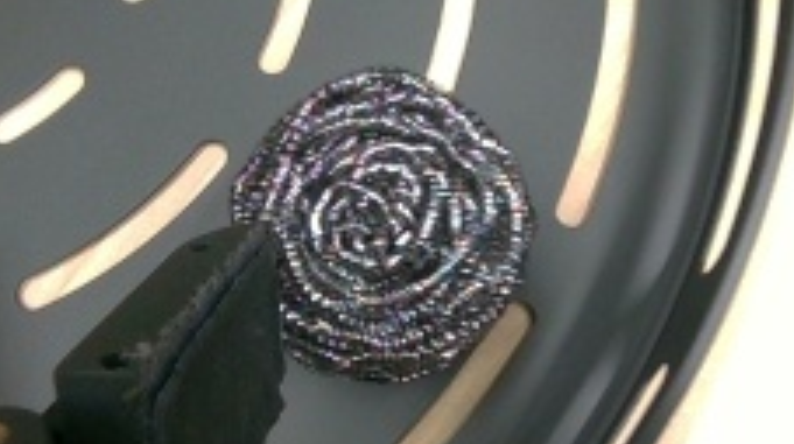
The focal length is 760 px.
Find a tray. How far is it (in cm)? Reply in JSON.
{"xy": [1, 12], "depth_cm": 18.9}
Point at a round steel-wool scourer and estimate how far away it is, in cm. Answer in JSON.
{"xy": [383, 222], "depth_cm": 13.5}
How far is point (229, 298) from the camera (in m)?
0.08
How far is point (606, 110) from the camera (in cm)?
18.5
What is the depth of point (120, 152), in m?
0.18
